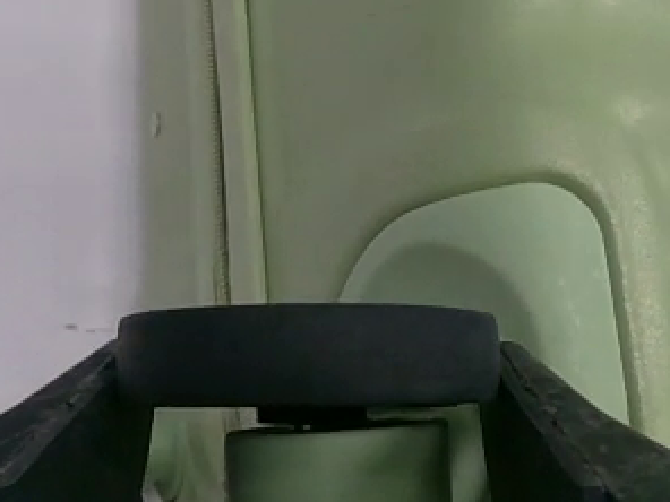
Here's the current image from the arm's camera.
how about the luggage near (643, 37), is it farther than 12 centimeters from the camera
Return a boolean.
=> True
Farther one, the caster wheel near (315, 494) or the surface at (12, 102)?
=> The surface at (12, 102).
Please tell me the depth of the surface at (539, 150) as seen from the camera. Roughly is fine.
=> 17 centimeters.
